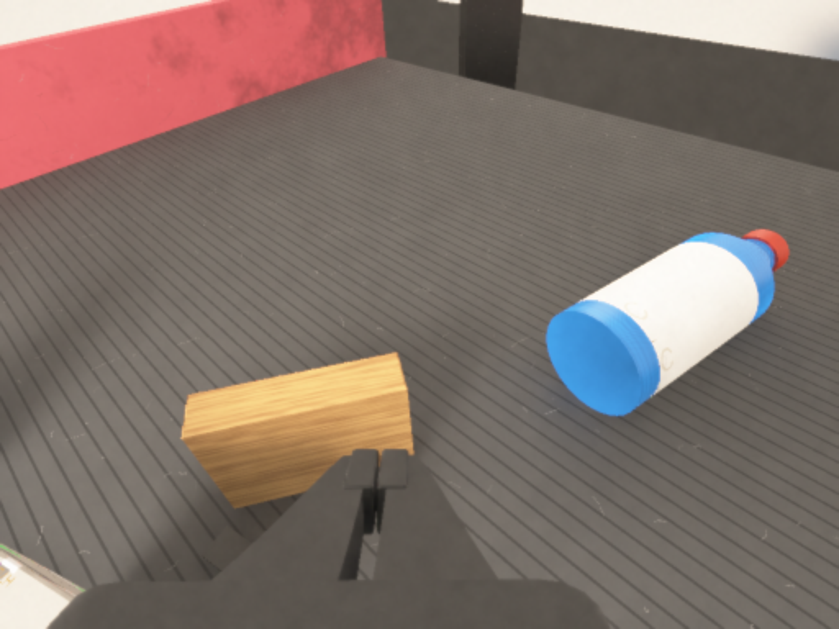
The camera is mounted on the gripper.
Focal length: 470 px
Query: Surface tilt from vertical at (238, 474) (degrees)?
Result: 0
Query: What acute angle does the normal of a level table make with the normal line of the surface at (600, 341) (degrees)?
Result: 90
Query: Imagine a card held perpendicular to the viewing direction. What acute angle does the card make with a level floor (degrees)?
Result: 46
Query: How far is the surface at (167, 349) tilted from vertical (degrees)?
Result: 90
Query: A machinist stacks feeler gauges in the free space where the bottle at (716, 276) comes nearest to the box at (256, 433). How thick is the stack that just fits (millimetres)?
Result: 96
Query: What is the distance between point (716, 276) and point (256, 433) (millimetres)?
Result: 250
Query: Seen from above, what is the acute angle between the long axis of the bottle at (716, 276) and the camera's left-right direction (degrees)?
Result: 34
